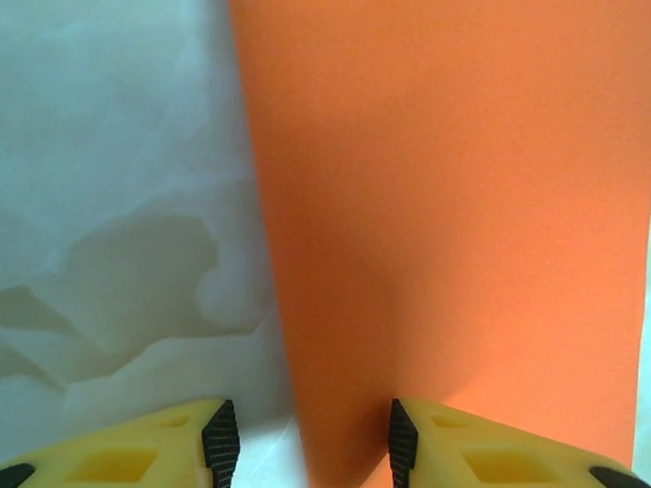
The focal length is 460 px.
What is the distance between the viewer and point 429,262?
0.096m

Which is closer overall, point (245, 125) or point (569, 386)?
point (245, 125)

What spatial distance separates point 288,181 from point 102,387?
50 millimetres

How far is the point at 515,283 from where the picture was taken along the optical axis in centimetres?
10.5

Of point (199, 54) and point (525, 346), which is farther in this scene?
point (525, 346)

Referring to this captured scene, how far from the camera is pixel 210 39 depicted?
0.242ft

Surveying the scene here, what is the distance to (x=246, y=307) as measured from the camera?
0.087m

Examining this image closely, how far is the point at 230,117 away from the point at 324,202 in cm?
2.3

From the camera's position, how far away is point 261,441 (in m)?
0.095

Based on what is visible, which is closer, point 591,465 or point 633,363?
point 591,465

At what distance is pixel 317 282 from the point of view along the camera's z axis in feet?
0.293

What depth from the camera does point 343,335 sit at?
0.094 metres

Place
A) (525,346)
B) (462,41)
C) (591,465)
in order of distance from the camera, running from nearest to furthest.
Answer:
(591,465) → (462,41) → (525,346)

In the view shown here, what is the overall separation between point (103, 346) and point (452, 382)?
74 millimetres

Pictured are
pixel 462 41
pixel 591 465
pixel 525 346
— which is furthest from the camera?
pixel 525 346

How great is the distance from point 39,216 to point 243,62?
0.041 m

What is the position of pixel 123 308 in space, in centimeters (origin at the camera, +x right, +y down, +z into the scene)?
(-3.5, 1.1, 7.9)

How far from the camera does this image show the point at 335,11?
0.078m

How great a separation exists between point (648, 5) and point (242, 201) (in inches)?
3.70

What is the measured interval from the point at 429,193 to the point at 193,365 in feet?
0.185

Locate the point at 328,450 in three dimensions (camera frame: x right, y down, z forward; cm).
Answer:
(0.1, 4.5, 10.0)

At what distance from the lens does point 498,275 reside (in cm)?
10.3

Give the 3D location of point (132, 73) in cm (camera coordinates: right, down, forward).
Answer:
(-3.0, -2.7, 7.1)
